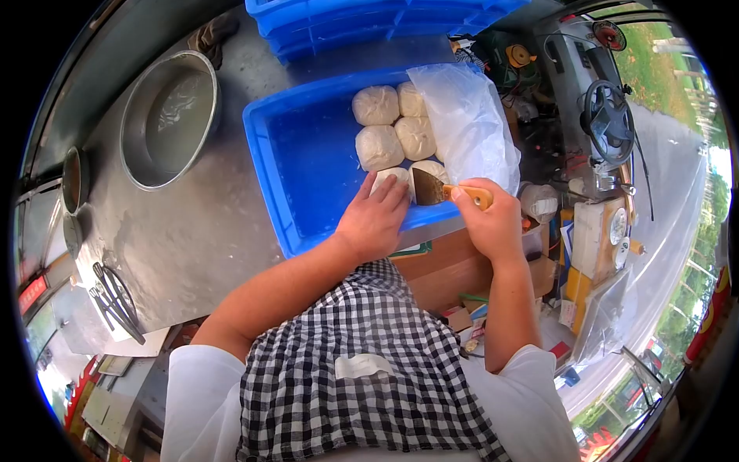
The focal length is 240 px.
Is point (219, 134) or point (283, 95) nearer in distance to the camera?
point (283, 95)

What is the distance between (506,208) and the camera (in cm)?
27.0

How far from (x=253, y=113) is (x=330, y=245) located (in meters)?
0.256

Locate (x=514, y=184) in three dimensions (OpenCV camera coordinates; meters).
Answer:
(0.261, -0.087, 0.374)

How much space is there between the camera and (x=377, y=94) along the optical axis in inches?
15.02

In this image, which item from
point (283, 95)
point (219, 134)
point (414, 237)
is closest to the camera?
point (283, 95)

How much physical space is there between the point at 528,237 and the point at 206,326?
5.603 ft

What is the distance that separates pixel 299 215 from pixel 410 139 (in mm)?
258

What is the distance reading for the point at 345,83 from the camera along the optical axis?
1.160 ft

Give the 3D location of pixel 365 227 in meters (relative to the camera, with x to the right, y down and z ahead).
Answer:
(-0.006, -0.005, 0.369)

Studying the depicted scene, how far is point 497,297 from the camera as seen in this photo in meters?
0.295

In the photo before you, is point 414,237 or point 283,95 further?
point 414,237

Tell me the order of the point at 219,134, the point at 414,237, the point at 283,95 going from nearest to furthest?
the point at 283,95 → the point at 219,134 → the point at 414,237

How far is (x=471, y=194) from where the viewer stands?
301 mm

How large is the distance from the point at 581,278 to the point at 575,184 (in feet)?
1.873

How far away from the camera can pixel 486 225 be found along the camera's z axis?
279mm

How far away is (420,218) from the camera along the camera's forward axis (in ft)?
1.379

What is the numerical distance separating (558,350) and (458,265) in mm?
1115

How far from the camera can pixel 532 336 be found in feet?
0.909

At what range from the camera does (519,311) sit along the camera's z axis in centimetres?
27.7

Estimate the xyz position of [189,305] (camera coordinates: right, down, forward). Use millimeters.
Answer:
(-487, 191, 489)

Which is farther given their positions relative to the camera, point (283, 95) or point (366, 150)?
point (366, 150)

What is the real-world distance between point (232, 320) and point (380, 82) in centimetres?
44.8
